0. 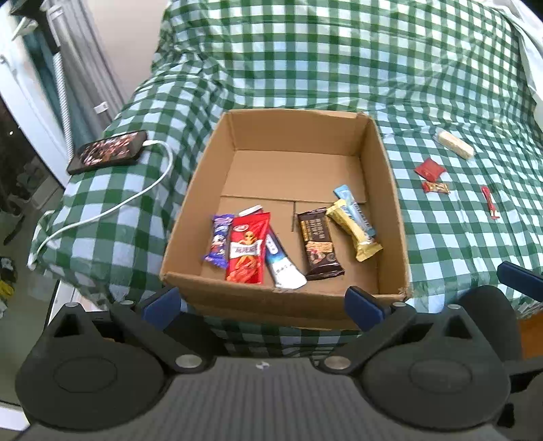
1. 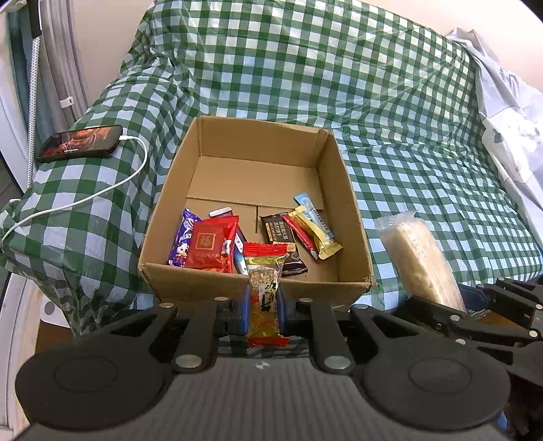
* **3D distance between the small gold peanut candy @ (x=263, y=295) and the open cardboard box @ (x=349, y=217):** 26.5 cm
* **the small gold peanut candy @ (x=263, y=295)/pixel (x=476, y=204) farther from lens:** pixel (x=476, y=204)
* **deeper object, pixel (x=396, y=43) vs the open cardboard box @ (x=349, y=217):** pixel (x=396, y=43)
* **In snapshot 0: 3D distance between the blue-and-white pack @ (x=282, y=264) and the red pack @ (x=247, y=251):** 5.5 cm
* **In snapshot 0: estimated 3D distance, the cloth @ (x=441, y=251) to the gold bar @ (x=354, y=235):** 18.6 cm
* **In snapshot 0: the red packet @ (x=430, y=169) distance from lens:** 47.2 cm
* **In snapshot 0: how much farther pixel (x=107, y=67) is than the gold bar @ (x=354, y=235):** 37.6 cm
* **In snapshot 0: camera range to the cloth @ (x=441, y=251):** 36.3 cm
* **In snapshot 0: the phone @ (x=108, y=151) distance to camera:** 35.4 cm
